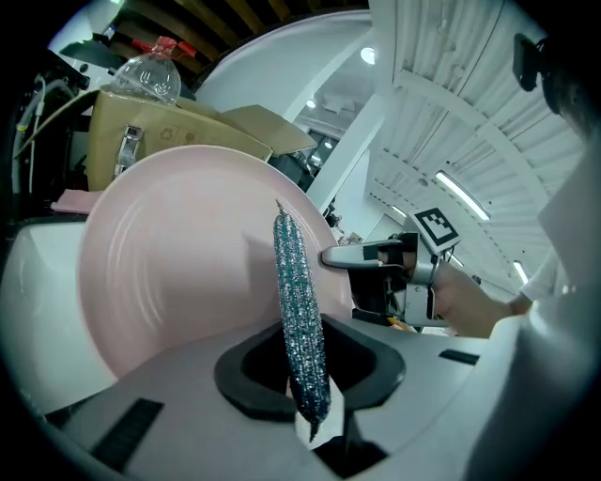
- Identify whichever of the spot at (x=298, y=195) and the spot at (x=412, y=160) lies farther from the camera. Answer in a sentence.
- Looking at the spot at (x=298, y=195) and the spot at (x=412, y=160), the one further back is the spot at (x=412, y=160).
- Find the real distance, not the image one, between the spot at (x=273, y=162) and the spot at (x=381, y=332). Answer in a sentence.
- Going straight from the spot at (x=273, y=162) to the spot at (x=381, y=332) covers 115.7 cm.
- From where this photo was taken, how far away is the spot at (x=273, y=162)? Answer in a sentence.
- The depth of the spot at (x=273, y=162) is 97.8 cm.
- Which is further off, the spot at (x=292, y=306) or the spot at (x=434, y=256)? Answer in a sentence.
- In terms of distance to the camera, between the spot at (x=292, y=306) and the spot at (x=434, y=256) the larger belongs to the spot at (x=434, y=256).
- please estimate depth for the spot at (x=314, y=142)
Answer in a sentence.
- The distance from the camera to the spot at (x=314, y=142) comes out to 60.1 cm.
